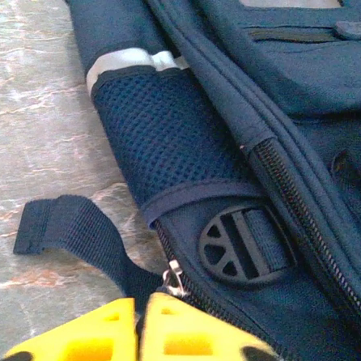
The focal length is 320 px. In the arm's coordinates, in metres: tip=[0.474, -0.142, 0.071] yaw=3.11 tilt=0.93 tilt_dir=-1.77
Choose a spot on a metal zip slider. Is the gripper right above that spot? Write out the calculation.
Metal zip slider: pixel (171, 279)
Going straight down, the gripper lands at: (119, 327)
Offset right in the image ≈ 0.015 m
Offset up in the image ≈ 0.014 m
Image right, in the arm's axes = (cos(yaw), sin(yaw)) = (cos(3.11), sin(3.11)) = (-1.000, 0.032)
Image up, in the arm's axes = (-sin(yaw), cos(yaw)) = (-0.032, -1.000)
Move = offset right × image right + offset up × image up = 0.015 × (-1.000, 0.032) + 0.014 × (-0.032, -1.000) = (-0.015, -0.014) m
Target = tip + move = (0.474, -0.142) + (-0.015, -0.014) = (0.459, -0.156) m
Distance to move = √((-0.015)² + (-0.014)²) = 0.021 m
Lined up (within 0.02 m)? 0.021 ≥ 0.02, so no
